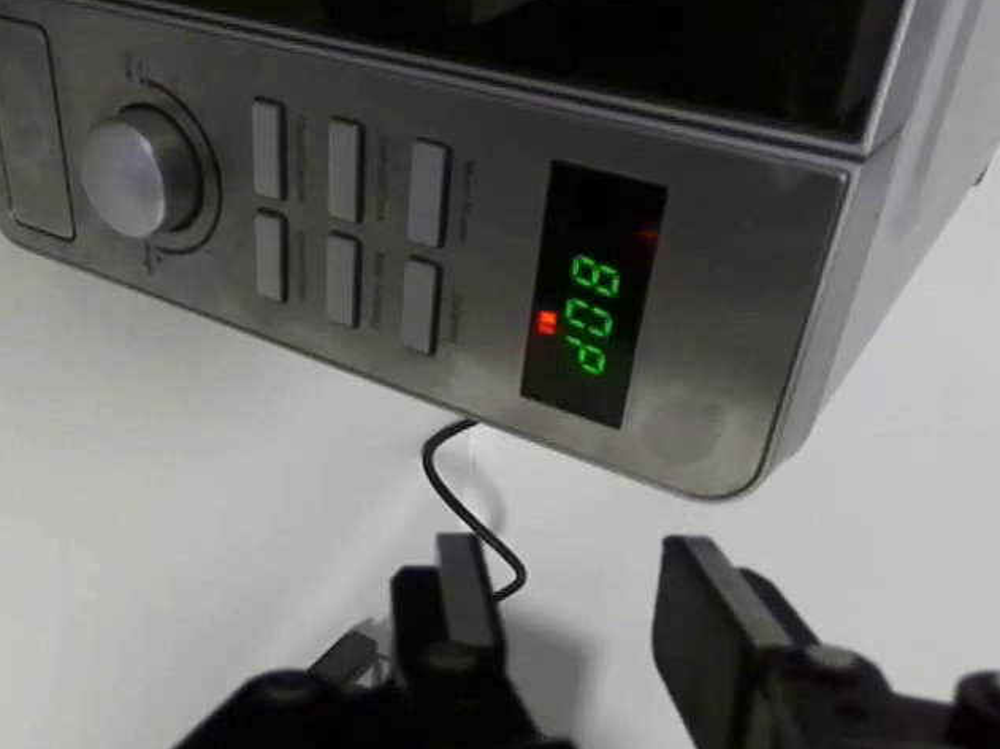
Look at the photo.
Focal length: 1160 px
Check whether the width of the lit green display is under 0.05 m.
yes
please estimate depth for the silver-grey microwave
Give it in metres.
0.213 m
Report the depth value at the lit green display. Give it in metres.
0.231 m
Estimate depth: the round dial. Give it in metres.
0.275 m
